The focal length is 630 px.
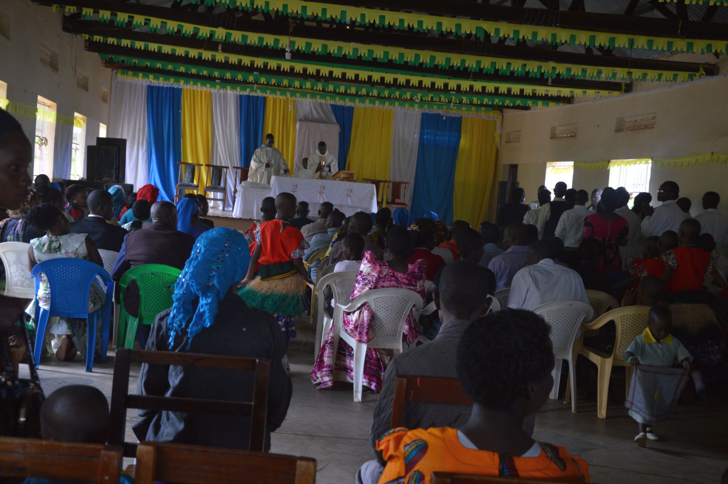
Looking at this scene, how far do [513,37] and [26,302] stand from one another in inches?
260

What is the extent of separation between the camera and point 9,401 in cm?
128

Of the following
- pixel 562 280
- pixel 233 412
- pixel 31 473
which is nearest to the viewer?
pixel 31 473

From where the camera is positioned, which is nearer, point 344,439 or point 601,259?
point 344,439

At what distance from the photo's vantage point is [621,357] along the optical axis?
402 centimetres

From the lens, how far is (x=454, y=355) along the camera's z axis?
6.48 feet

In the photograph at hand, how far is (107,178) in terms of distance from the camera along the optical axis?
35.8 ft

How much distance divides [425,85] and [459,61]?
2542 mm

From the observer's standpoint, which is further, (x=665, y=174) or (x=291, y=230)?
(x=665, y=174)

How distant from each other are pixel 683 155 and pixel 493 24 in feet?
13.6

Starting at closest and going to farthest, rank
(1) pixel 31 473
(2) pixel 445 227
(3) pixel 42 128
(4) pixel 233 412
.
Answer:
(1) pixel 31 473, (4) pixel 233 412, (2) pixel 445 227, (3) pixel 42 128

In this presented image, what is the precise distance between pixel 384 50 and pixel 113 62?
22.3ft

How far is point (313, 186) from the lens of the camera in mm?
11320

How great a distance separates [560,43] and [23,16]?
661 cm

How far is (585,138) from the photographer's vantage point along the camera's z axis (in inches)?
466

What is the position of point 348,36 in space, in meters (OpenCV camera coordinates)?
(-0.20, -2.60, 7.99)

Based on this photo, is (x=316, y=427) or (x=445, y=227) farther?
(x=445, y=227)

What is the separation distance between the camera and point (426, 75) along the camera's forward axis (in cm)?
1020

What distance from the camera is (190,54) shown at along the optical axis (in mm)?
9883

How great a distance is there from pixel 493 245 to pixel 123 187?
21.1 feet

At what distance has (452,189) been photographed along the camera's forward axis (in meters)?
16.0

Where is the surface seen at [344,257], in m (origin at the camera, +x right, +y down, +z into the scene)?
(-0.15, 0.11, 4.68)

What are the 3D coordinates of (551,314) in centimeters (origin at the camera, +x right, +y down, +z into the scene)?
(118, 45, 396)
